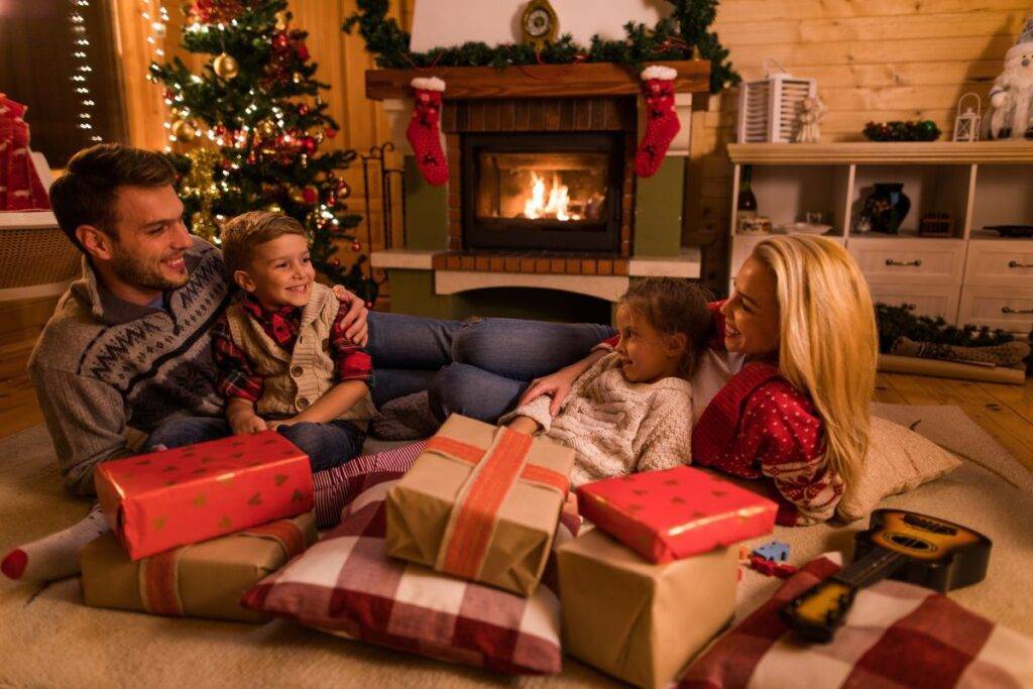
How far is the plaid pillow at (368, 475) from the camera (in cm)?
151.3
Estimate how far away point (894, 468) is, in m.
1.70
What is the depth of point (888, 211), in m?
3.46
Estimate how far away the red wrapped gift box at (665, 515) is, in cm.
105.1
